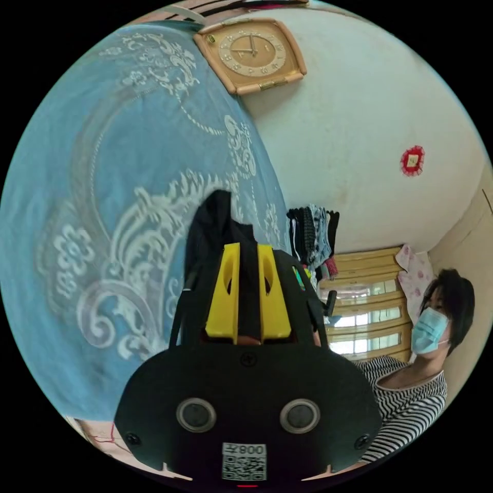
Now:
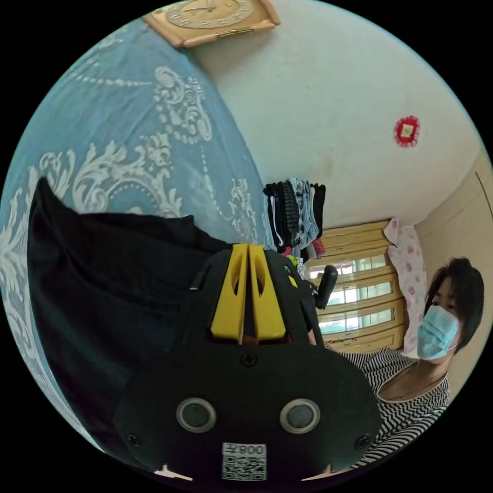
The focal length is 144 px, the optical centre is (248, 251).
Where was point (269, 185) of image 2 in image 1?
[292, 210]
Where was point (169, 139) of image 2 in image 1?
[238, 176]
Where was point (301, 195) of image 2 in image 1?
[318, 220]
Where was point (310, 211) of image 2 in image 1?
[325, 234]
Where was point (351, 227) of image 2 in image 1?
[364, 252]
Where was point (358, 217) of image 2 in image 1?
[371, 243]
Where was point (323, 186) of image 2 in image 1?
[337, 213]
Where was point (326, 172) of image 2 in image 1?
[341, 201]
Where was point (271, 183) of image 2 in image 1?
[293, 208]
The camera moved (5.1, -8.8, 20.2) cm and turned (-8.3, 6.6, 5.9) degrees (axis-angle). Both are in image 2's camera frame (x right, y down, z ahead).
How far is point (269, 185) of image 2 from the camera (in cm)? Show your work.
Match in image 1: (292, 210)
Lens distortion: small
Without the rotation = (292, 210) rotated by (8.3, -6.6, -5.9) degrees = (271, 184)
Parallax in x = 271 − 269 = 2 px, too small to triangulate
Estimated depth ≈ 119.8 cm
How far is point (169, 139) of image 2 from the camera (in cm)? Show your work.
Match in image 1: (238, 176)
Lens distortion: too large to triangulate
Estimated depth ≈ 23.3 cm
